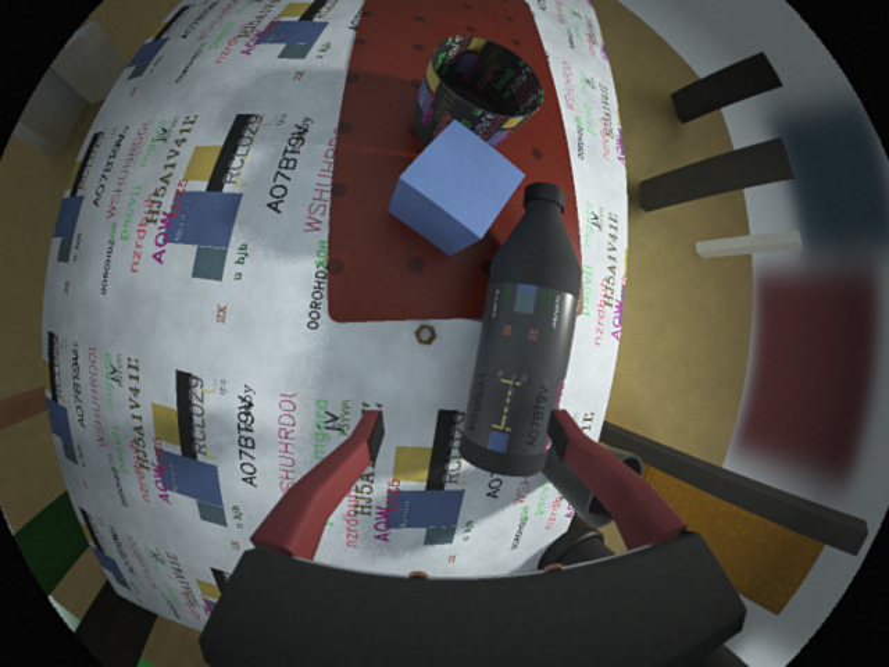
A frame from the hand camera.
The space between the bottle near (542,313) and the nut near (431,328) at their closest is 28 mm.
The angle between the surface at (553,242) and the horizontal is 29 degrees.
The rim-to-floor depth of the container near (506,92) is 59 mm.
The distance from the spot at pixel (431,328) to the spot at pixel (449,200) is 86 mm.
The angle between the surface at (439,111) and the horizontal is 88 degrees.
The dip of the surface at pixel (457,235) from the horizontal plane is 90 degrees.
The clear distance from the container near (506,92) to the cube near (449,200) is 5 mm.
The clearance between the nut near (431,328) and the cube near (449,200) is 51 mm.
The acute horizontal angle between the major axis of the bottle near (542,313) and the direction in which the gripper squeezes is 80 degrees.
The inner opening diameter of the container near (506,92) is 75 mm.
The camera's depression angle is 73 degrees.
